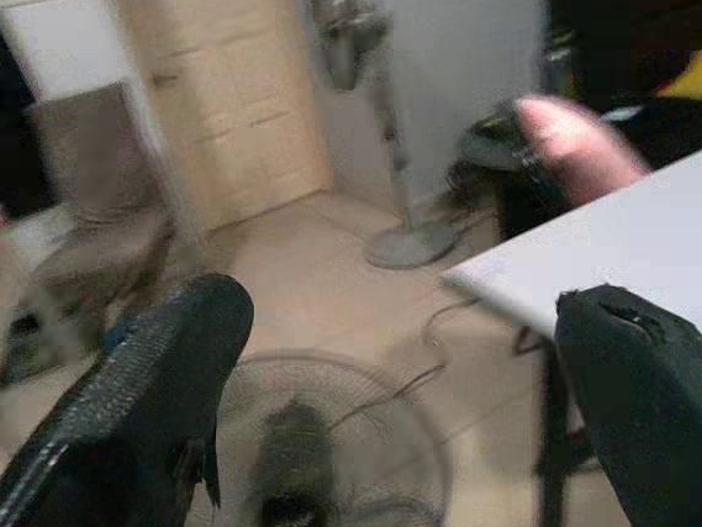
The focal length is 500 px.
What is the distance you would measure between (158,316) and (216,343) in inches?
0.50

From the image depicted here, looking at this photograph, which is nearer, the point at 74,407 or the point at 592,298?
the point at 74,407

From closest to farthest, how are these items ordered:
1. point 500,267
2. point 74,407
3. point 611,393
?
point 74,407
point 611,393
point 500,267

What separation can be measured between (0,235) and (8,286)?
0.114m

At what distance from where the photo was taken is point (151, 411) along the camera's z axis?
6.3cm

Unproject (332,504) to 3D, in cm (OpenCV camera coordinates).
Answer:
(-2.5, 33.0, 68.0)

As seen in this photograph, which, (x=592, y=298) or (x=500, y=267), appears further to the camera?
(x=500, y=267)

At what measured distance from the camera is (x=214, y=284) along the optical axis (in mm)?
86

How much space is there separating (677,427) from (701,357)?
0.010m

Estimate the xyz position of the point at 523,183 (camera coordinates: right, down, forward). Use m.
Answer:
(0.330, -0.152, 0.949)

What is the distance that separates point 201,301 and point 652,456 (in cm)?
7.0

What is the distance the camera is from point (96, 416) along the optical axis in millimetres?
58

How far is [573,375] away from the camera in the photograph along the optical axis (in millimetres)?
93

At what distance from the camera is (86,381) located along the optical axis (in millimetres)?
62

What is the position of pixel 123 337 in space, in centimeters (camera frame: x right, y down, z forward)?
(-3.1, 1.0, 6.9)

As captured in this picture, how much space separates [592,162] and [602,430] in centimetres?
88.7

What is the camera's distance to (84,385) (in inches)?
2.44

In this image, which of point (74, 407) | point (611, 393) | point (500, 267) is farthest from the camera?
point (500, 267)

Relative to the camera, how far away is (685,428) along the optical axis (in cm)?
6.3

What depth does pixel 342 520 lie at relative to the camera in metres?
0.680

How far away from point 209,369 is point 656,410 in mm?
66

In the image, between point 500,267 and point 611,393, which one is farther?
point 500,267

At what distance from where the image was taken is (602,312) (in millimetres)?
84
